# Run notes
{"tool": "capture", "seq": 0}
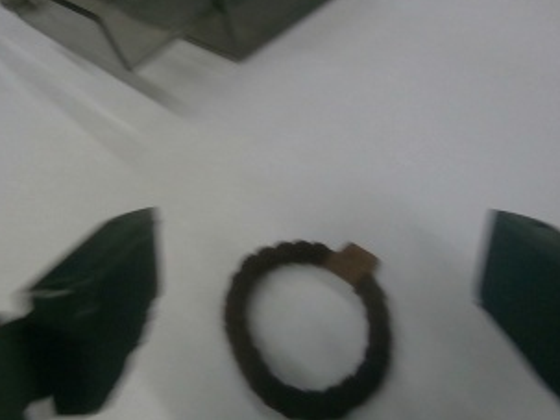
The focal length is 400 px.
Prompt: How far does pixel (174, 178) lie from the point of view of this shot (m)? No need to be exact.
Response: 0.20 m.

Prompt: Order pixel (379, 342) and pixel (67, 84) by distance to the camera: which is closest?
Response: Pixel (379, 342).

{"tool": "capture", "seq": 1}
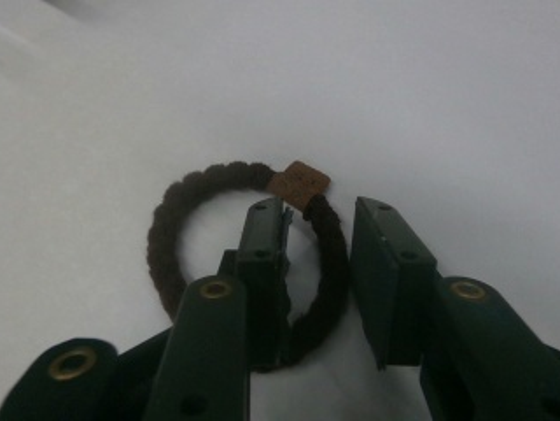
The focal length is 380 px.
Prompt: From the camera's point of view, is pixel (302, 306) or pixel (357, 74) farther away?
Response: Pixel (357, 74).

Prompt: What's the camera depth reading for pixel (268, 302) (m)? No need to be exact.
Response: 0.08 m.

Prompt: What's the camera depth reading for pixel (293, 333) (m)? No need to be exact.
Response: 0.10 m.

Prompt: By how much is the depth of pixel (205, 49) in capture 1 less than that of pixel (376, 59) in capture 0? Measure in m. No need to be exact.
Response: 0.07 m.

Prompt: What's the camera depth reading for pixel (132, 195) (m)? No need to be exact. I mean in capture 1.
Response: 0.13 m.

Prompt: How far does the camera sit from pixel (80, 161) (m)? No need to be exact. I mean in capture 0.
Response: 0.22 m.

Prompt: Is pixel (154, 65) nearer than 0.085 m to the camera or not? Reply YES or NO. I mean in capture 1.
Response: NO.

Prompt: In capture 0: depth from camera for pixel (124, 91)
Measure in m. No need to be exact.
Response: 0.25 m.

